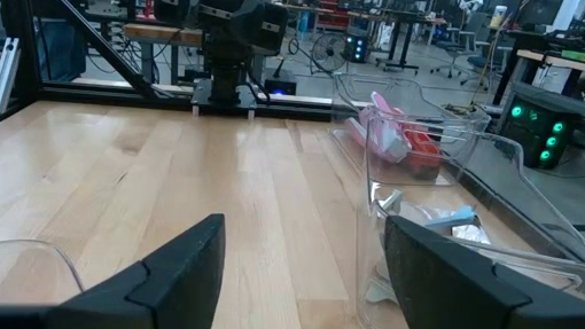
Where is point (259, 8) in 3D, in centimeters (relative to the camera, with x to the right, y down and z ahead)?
(-4.5, -21.5, 51.3)

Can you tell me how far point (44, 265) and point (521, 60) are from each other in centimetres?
419.8

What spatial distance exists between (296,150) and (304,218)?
200mm

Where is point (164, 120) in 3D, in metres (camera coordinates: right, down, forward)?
(-0.227, -0.077, 0.649)

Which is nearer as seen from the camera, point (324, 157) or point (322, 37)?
point (324, 157)

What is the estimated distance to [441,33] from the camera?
4.444 m

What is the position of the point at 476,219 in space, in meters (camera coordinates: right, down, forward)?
(0.192, 0.058, 0.397)

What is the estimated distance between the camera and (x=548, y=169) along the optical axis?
10.127 ft

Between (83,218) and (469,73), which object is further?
(469,73)

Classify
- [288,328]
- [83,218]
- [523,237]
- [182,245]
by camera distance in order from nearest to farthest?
[182,245]
[288,328]
[83,218]
[523,237]

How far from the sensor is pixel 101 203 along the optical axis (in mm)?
395

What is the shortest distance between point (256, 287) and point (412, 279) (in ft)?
0.809

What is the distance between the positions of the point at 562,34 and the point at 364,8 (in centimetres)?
192.2

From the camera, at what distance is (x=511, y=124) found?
3388mm

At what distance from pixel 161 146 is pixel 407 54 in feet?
14.690

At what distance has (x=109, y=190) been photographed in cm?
41.9

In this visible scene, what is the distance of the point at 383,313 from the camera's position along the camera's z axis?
0.308 meters

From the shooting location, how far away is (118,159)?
49.3cm

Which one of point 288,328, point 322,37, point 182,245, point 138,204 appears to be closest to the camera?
point 182,245

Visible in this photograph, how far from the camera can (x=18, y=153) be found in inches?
18.57

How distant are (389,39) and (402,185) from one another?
4.320m

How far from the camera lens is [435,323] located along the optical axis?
0.263ft
